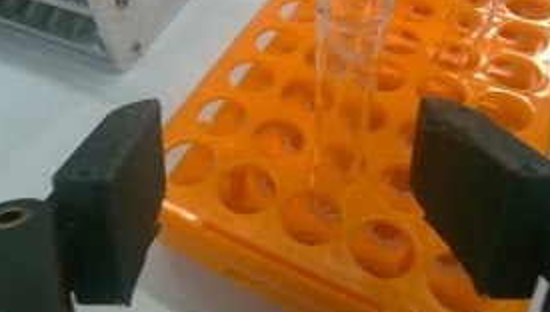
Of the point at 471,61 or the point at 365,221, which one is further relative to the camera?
the point at 471,61

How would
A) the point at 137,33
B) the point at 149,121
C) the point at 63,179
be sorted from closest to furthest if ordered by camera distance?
the point at 63,179 < the point at 149,121 < the point at 137,33

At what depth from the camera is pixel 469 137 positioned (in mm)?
82

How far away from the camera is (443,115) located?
0.297 feet

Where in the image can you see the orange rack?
(433, 93)

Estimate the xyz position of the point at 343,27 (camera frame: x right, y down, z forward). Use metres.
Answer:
(0.014, -0.026, 0.088)

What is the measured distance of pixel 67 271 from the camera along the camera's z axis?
2.82 inches

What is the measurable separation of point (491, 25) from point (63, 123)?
0.207 m

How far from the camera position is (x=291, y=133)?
15.5cm

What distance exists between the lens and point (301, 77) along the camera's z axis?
167mm

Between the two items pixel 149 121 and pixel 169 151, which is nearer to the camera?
pixel 149 121

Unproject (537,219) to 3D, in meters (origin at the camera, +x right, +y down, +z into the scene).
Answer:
(0.043, 0.010, 0.073)

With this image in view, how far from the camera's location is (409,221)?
13.3cm

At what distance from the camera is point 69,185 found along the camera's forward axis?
6.9 cm

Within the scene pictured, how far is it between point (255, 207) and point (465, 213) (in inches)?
2.85

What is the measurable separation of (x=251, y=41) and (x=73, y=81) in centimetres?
11.7

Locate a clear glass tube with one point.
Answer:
(349,83)

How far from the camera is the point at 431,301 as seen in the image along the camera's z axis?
119 mm

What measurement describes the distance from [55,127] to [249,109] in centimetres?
11.9
